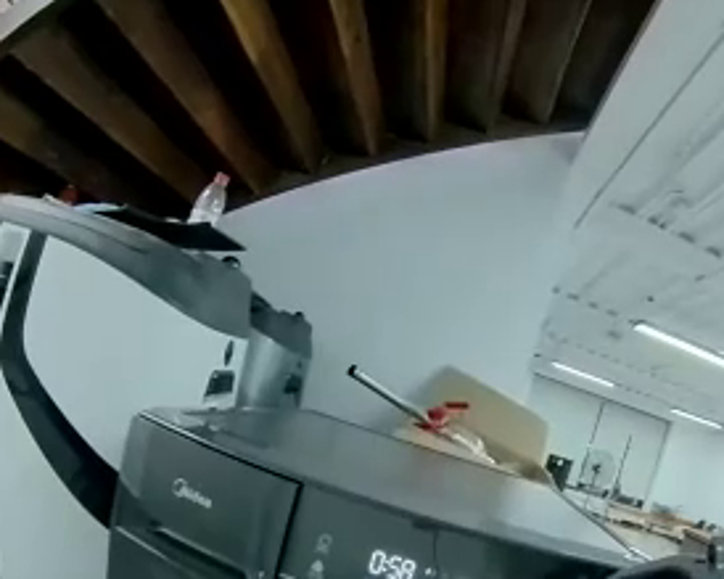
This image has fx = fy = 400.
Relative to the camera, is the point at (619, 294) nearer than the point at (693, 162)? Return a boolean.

False

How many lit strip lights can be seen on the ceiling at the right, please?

Three

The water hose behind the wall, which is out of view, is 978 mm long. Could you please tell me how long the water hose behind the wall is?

The water hose behind the wall is 978 mm long.

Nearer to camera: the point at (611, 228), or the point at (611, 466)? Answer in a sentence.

The point at (611, 228) is closer to the camera.

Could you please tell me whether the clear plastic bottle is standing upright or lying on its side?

Standing upright

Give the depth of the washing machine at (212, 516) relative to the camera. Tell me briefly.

34 centimetres.

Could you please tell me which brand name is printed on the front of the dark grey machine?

The brand name on the machine is Midea.

